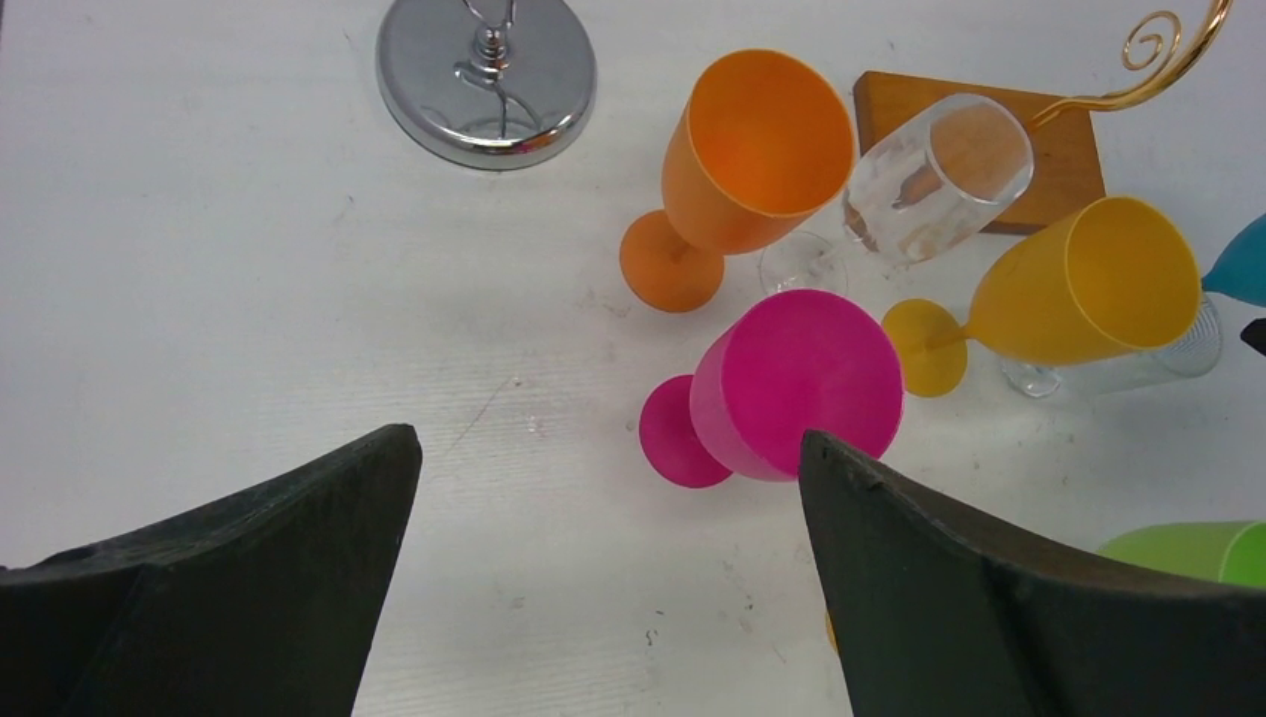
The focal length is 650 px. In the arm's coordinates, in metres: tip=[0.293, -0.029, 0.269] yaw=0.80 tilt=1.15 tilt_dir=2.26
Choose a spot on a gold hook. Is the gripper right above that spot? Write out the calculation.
Gold hook: at (1171, 70)
Spot straight below the gripper: (525, 495)
Error right in the image: about 0.347 m
Error up in the image: about 0.241 m
Image right, in the arm's axes = (cos(yaw), sin(yaw)) = (cos(0.80), sin(0.80)) = (0.697, 0.717)
Image up, in the arm's axes = (-sin(yaw), cos(yaw)) = (-0.717, 0.697)
Move = error right * image right + error up * image up = 0.347 * (0.697, 0.717) + 0.241 * (-0.717, 0.697) = (0.069, 0.417) m
New position = tip + move = (0.293, -0.029) + (0.069, 0.417) = (0.362, 0.388) m
Length of the move = sqrt(0.069^2 + 0.417^2) = 0.423 m
Lined up (within 0.02 m)? 0.423 >= 0.02, so no
